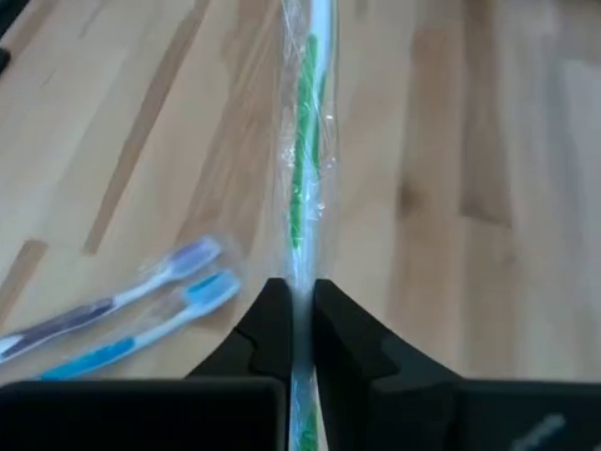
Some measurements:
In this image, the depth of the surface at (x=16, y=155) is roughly 253 millimetres.
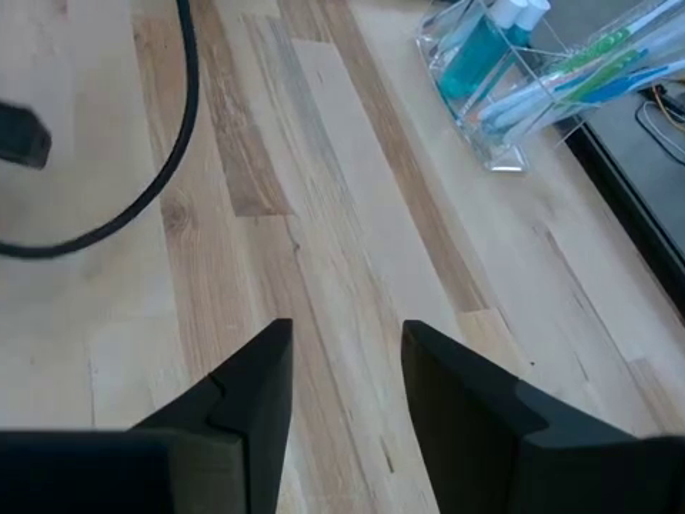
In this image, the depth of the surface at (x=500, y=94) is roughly 406 millimetres.
